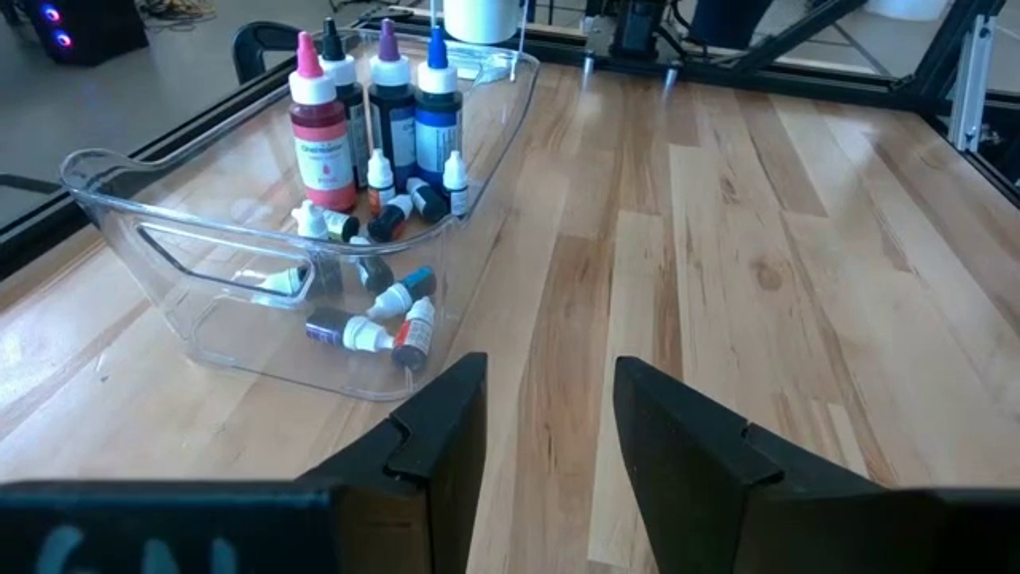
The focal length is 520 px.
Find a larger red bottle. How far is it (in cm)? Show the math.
Location: (316, 110)
Endpoints: (303, 32), (333, 209)
Size in the image = √((333 - 303)² + (209 - 32)²) = 180 px
Real size ≈ 11.5 cm
Depth = focal length × real size / size in the image = 520 × 11.5 / 180 = 33.2 cm
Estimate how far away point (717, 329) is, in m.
0.322
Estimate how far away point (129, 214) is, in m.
0.216
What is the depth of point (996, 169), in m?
0.529
